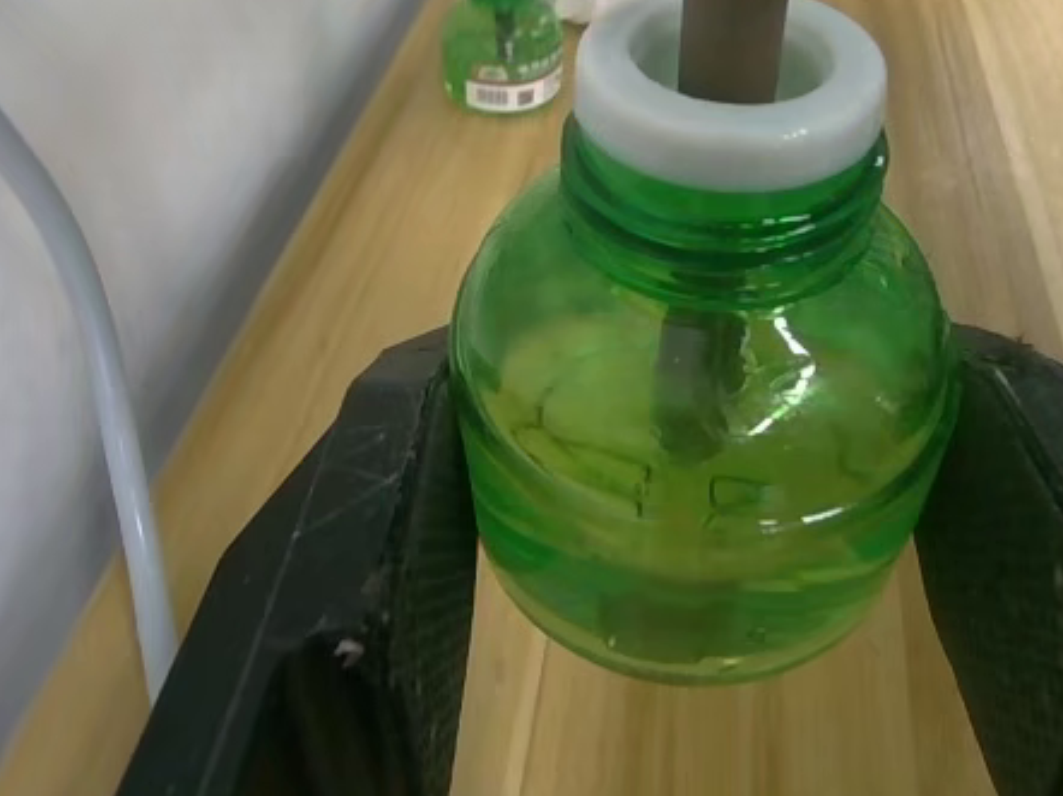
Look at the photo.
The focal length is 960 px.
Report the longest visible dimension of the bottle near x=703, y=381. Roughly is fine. 58 mm
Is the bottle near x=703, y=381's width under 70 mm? yes
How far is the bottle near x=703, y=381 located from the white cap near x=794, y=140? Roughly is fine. 19 mm
